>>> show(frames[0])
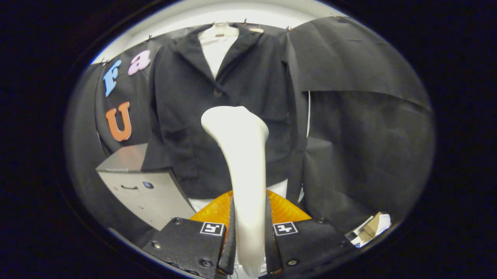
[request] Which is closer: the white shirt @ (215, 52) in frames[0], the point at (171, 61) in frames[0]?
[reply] the point at (171, 61) in frames[0]
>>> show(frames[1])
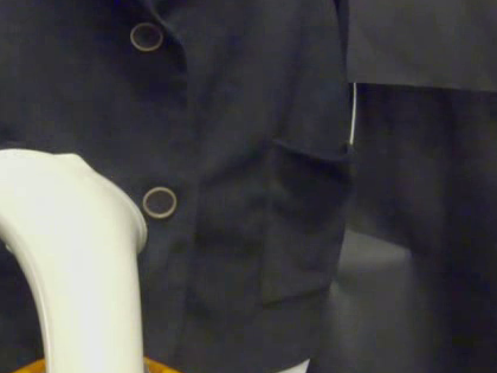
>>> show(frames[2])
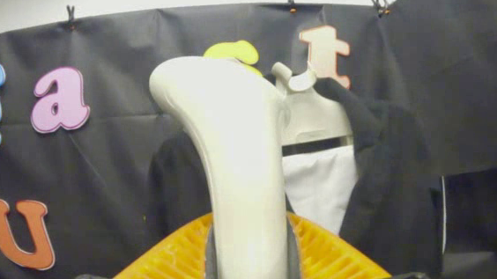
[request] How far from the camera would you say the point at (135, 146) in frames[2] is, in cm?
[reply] 74.4 centimetres
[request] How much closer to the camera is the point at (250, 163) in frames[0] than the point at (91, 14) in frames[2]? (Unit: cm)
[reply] 62.7 centimetres
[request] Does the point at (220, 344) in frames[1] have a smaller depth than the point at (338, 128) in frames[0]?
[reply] yep
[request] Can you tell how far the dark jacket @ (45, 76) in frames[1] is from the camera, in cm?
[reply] 20.5 centimetres
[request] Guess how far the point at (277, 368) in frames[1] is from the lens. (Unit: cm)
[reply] 32.3 centimetres
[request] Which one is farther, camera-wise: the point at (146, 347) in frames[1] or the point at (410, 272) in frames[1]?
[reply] the point at (410, 272) in frames[1]
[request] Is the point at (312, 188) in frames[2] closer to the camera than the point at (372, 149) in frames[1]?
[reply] yep
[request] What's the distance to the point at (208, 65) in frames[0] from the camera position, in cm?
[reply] 25.6 centimetres
